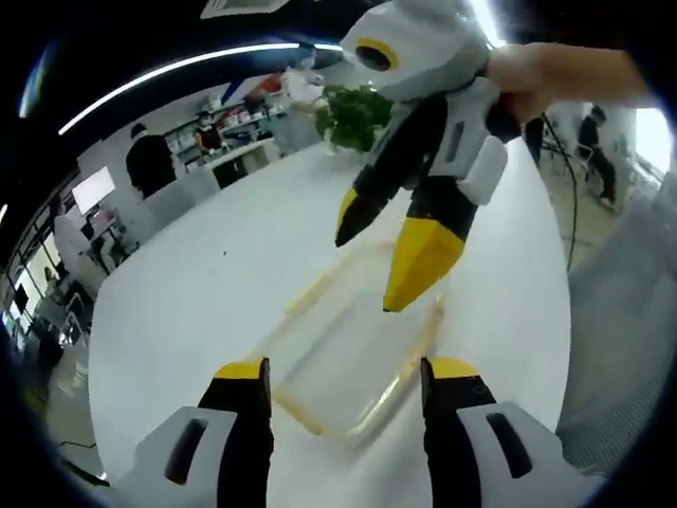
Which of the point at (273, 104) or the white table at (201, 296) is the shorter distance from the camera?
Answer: the white table at (201, 296)
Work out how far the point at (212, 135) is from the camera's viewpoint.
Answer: around 293.2 centimeters
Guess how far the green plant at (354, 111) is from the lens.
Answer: around 55.9 centimeters
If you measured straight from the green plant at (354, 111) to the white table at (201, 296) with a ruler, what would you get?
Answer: around 61.0 centimeters
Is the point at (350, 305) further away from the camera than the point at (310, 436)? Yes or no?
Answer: yes
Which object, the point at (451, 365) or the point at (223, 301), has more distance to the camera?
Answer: the point at (223, 301)
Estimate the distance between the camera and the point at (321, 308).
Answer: around 27.1 centimeters
